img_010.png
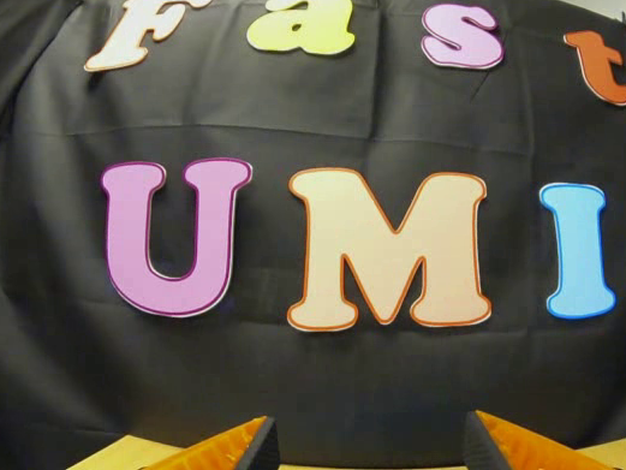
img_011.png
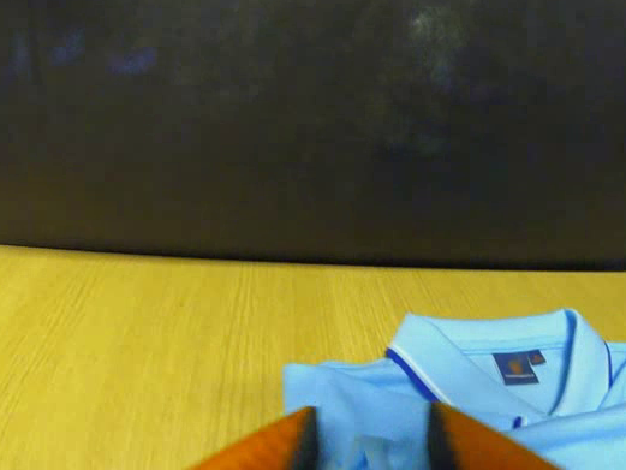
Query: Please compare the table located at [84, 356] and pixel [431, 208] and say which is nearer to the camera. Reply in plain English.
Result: The table located at [84, 356] is closer.
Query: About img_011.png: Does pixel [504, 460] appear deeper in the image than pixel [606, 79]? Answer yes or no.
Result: No.
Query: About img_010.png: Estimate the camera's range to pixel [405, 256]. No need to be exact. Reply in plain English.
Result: I'd say 59 cm.
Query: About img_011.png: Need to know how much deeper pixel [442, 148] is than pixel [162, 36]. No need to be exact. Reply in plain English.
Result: 5 cm farther.
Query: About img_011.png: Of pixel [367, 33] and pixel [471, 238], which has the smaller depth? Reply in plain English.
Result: Pretty sure it's pixel [367, 33].
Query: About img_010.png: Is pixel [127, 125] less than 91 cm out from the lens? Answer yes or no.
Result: Yes.
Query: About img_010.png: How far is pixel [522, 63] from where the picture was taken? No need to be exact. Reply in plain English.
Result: It's about 66 cm away.
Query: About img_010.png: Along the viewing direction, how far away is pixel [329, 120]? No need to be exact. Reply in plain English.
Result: Looks like 66 cm.
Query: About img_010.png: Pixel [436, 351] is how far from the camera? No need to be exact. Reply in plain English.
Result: The depth is 56 cm.
